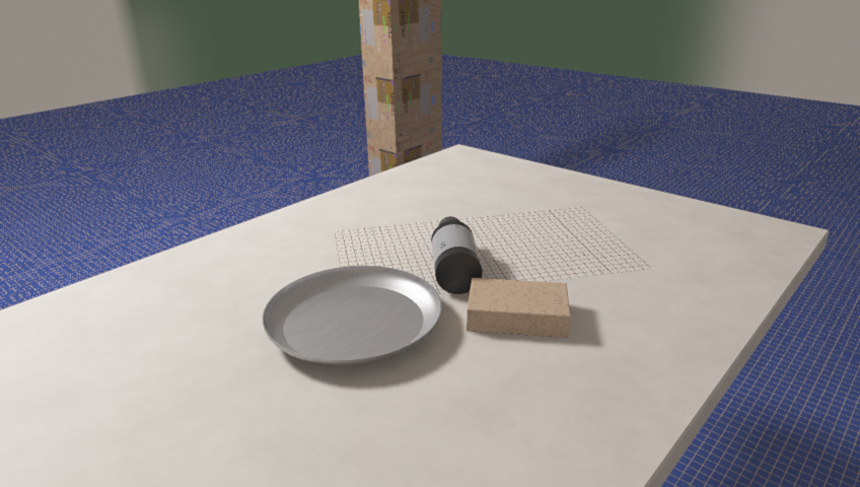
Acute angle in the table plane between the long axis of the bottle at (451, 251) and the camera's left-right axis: 87 degrees
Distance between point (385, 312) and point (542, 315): 6.4 inches
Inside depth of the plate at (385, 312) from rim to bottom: 0.7 inches
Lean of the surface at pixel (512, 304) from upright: 90 degrees
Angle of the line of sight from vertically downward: 64 degrees
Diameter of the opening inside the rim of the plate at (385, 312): 7.1 inches
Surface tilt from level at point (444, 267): 89 degrees
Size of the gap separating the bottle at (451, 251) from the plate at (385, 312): 0.4 inches
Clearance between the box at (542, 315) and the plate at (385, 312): 1.0 inches
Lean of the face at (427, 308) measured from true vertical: 61 degrees
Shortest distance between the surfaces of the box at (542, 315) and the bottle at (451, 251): 0.3 inches
